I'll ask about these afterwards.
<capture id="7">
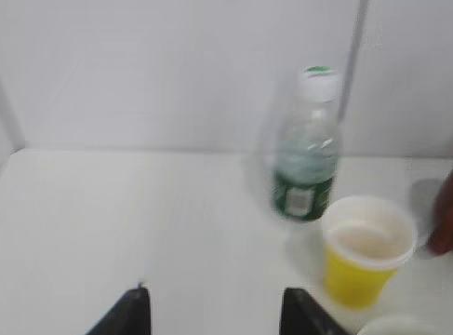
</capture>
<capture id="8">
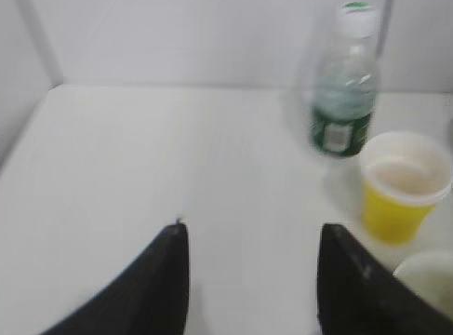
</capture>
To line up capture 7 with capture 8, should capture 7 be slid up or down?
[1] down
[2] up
2
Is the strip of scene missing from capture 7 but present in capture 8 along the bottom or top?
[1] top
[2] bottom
2
